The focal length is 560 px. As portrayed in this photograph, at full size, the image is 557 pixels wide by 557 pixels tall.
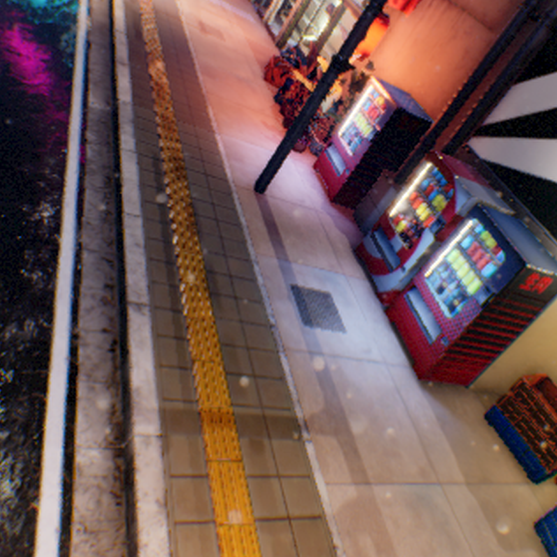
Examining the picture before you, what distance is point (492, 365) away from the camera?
7566mm

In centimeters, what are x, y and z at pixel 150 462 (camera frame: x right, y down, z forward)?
(-97, 136, 481)

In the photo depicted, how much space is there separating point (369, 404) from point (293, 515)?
1.78 meters

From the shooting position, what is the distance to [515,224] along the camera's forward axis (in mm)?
7075

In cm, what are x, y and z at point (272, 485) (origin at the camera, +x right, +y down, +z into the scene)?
(-3, 168, 523)

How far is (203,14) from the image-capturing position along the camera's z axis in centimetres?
1388

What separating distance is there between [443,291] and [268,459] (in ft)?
11.0

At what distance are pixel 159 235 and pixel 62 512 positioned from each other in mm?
3112

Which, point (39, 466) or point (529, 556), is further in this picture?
point (529, 556)

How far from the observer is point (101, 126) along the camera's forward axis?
8109 millimetres

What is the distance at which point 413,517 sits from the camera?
19.0 ft

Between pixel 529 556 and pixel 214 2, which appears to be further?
pixel 214 2

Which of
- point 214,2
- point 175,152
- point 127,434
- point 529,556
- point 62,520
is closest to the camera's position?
point 62,520

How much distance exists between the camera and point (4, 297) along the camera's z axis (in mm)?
5396

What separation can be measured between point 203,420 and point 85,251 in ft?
7.51

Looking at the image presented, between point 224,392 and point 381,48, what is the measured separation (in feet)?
26.2

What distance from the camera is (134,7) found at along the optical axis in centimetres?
1168

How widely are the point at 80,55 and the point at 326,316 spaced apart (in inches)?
243

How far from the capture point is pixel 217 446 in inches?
205

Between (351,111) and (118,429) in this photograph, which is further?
(351,111)

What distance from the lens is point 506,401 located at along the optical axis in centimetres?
728

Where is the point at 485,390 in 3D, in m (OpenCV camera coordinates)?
(2.86, 1.47, 8.00)

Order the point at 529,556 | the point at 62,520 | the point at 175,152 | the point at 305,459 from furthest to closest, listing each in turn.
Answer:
the point at 175,152, the point at 529,556, the point at 305,459, the point at 62,520
